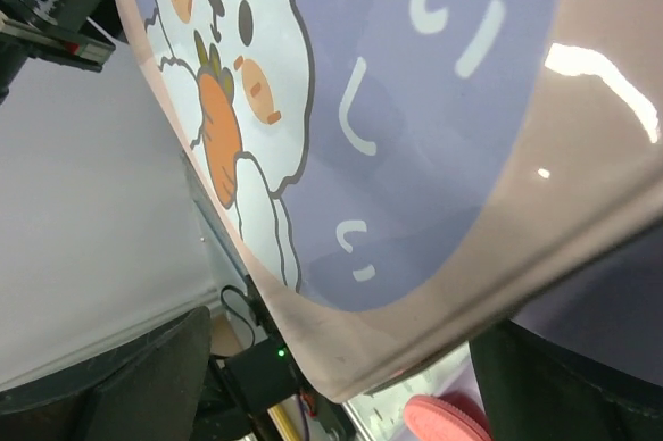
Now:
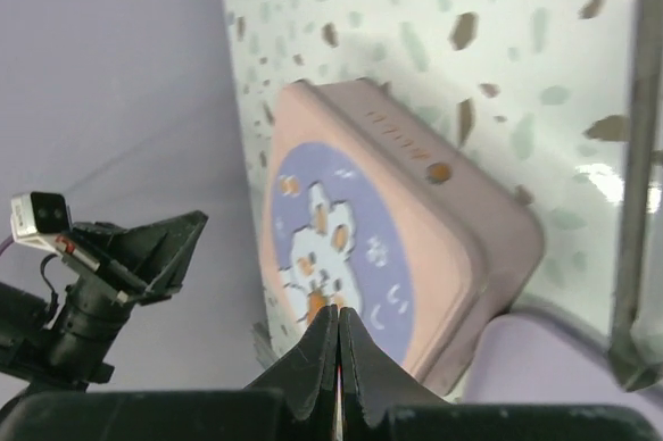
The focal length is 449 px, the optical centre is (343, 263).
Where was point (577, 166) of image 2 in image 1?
out of view
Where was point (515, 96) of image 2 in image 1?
out of view
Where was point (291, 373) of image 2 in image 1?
on the gripper
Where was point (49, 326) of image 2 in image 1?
out of view
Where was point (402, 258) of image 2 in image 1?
out of view
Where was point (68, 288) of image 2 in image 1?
out of view
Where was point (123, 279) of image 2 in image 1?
out of view
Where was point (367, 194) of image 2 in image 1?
out of view
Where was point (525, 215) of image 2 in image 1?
out of view
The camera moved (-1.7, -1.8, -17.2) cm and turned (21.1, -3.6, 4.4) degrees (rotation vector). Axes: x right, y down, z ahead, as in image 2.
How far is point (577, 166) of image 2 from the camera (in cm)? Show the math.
Same point in image 1: out of view, so can't triangulate
Depth by eye ≈ 19.8 cm
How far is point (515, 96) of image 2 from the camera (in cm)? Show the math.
Same point in image 1: out of view, so can't triangulate
Depth by eye ≈ 21.3 cm
